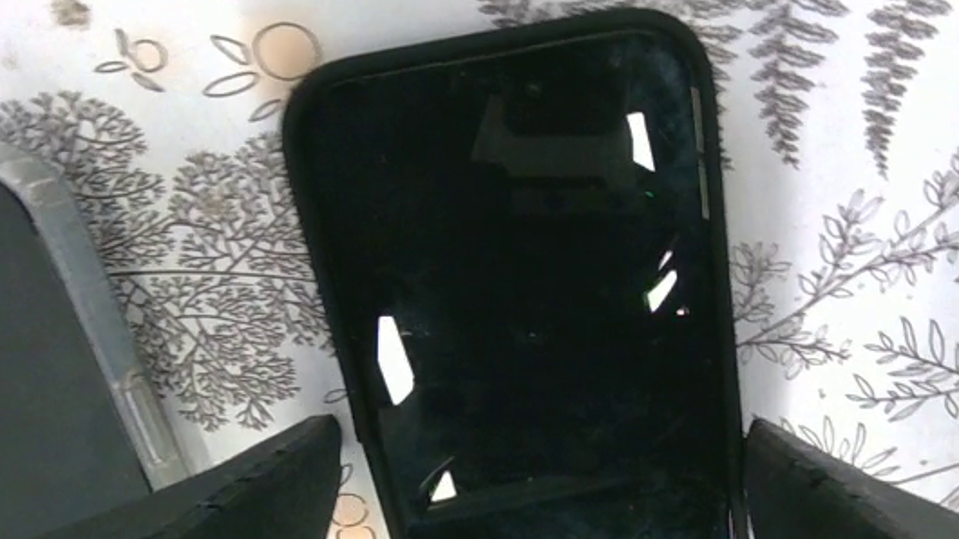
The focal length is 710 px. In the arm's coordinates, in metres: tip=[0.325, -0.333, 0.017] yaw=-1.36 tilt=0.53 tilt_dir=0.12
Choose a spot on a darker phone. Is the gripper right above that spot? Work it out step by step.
Darker phone: at (509, 192)
Spot straight below the gripper: (536, 434)
Gap right in the picture ≈ -0.006 m
Gap up in the picture ≈ 0.050 m
Picture right, in the arm's axes = (cos(yaw), sin(yaw)) = (cos(-1.36), sin(-1.36)) = (0.209, -0.978)
Picture up, in the arm's axes = (-sin(yaw), cos(yaw)) = (0.978, 0.209)
Move = gap right × picture right + gap up × picture up = -0.006 × (0.209, -0.978) + 0.050 × (0.978, 0.209) = (0.048, 0.016) m
New position = tip + move = (0.325, -0.333) + (0.048, 0.016) = (0.373, -0.317) m
Length of the move = √(0.048² + 0.016²) = 0.051 m
Lined up (within 0.02 m)? 0.051 ≥ 0.02, so no
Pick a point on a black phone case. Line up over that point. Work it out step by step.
Black phone case: at (496, 42)
Spot straight below the gripper: (536, 434)
Gap right in the picture ≈ -0.007 m
Gap up in the picture ≈ 0.076 m
Picture right, in the arm's axes = (cos(yaw), sin(yaw)) = (cos(-1.36), sin(-1.36)) = (0.209, -0.978)
Picture up, in the arm's axes = (-sin(yaw), cos(yaw)) = (0.978, 0.209)
Move = gap right × picture right + gap up × picture up = -0.007 × (0.209, -0.978) + 0.076 × (0.978, 0.209) = (0.073, 0.023) m
New position = tip + move = (0.325, -0.333) + (0.073, 0.023) = (0.398, -0.310) m
Length of the move = √(0.073² + 0.023²) = 0.077 m
Already lined up (within 0.02 m)? 0.077 ≥ 0.02, so no
